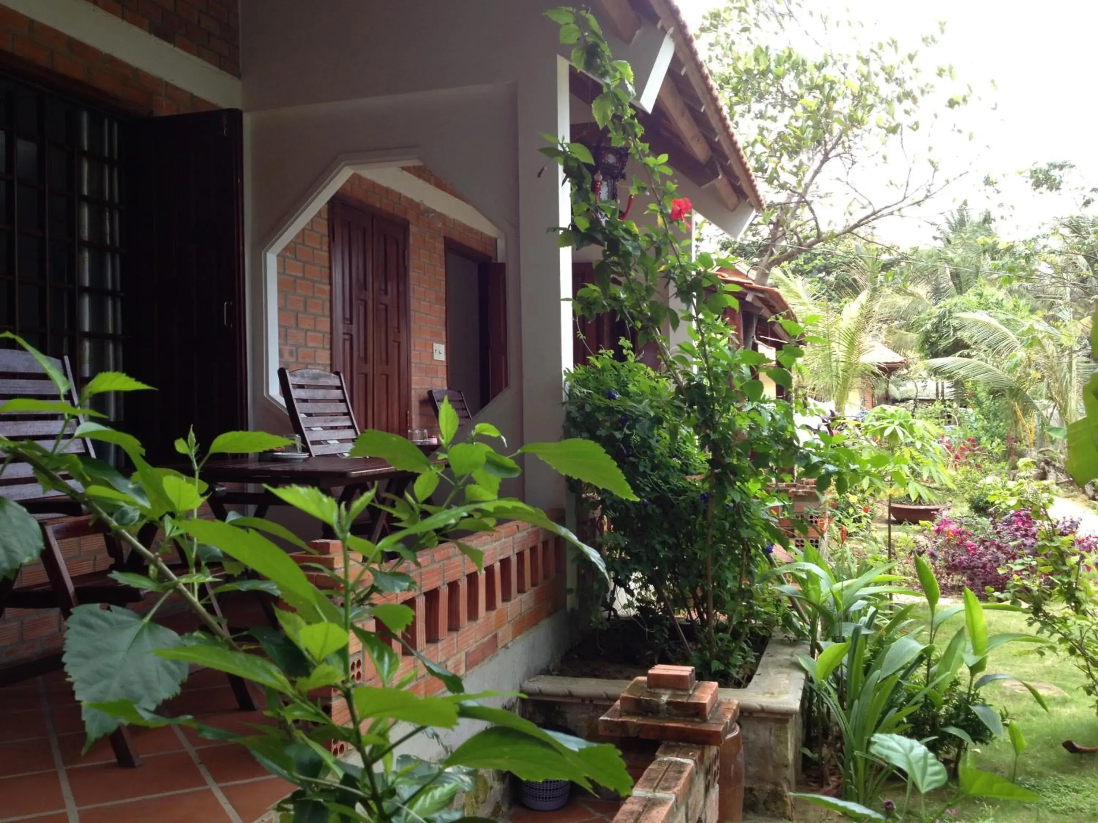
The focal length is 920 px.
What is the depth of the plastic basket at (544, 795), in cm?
335.7
